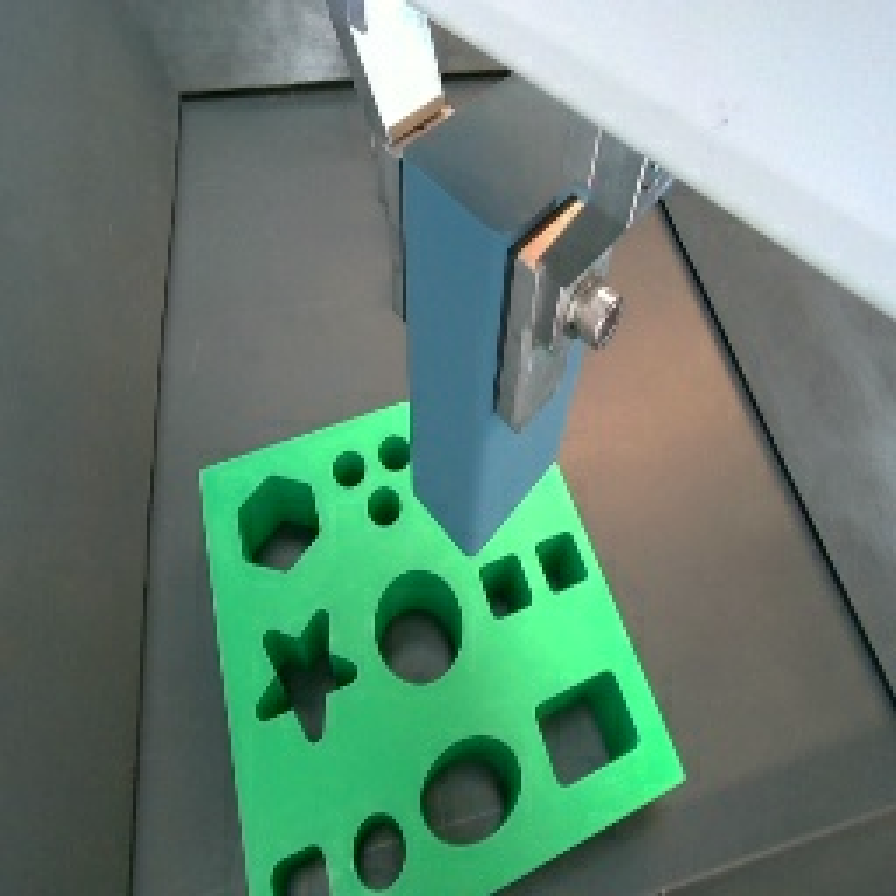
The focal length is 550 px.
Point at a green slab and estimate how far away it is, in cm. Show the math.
Position in the image: (544, 649)
Endpoints: (226, 676), (622, 628)
Size in the image = sqrt((622 - 226)^2 + (676 - 628)^2) = 399 px
Real size ≈ 23.2 cm
Distance from the camera = focal length * real size / size in the image = 550 * 23.2 / 399 = 32.0 cm
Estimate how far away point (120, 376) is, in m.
0.408
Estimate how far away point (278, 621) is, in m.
0.320
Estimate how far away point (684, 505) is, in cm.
42.9
